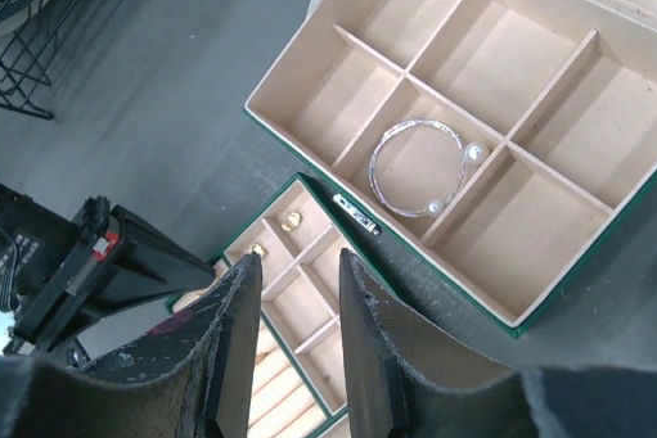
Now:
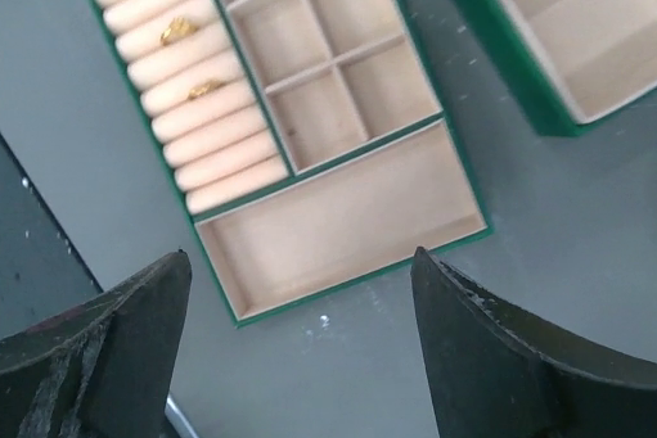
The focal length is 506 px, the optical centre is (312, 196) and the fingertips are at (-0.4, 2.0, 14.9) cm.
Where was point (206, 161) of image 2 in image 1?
[266, 418]
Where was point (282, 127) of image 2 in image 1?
[315, 378]
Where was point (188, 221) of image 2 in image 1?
out of view
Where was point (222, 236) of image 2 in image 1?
out of view
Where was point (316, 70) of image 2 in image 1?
[329, 325]
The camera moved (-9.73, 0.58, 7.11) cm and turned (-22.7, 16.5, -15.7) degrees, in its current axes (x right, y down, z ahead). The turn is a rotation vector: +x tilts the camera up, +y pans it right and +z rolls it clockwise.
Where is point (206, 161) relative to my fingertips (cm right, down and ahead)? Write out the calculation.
In image 1: (266, 418)
Lens distortion: small
Without the rotation = (266, 418) rotated by (22.7, -16.5, 15.7) degrees = (88, 174)
Disparity in x = 88 - 206 = -118 px
Pixels from centre = 88 - 312 = -224 px
Depth = (focal length * move right - pixels from centre * move ahead) / disparity = (506 * (-9.73) - (-224) * 7.11) / (-118) = (-4923.38 - (-1592.64)) / (-118) = -3330.74 / (-118) = 28.2 cm
Right of the camera = (x - centre x) * depth / focal length = (206 - 312) * 28.2 / 506 = -5.9 cm
Down from the camera = (y - centre y) * depth / focal length = (161 - 196) * 28.2 / 506 = -2.0 cm
From the fingertips = (right, down, depth) - fingertips = (-5.9, -2.0, 28.2) - (-0.4, 2.0, 14.9) = (-5.5, -4.0, 13.3) cm
Between the fingers? no
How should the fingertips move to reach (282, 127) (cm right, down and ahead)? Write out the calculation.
In image 1: (315, 378)
Lens distortion: small
Without the rotation = (315, 378) rotated by (22.7, -16.5, 15.7) degrees = (147, 149)
Disparity in x = 147 - 282 = -135 px
Pixels from centre = 147 - 312 = -165 px
Depth = (focal length * move right - pixels from centre * move ahead) / disparity = (506 * (-9.73) - (-165) * 7.11) / (-135) = (-4923.38 - (-1173.15)) / (-135) = -3750.23 / (-135) = 27.8 cm
Right of the camera = (x - centre x) * depth / focal length = (282 - 312) * 27.8 / 506 = -1.6 cm
Down from the camera = (y - centre y) * depth / focal length = (127 - 196) * 27.8 / 506 = -3.8 cm
From the fingertips = (right, down, depth) - fingertips = (-1.6, -3.8, 27.8) - (-0.4, 2.0, 14.9) = (-1.2, -5.8, 12.9) cm
Between the fingers? no
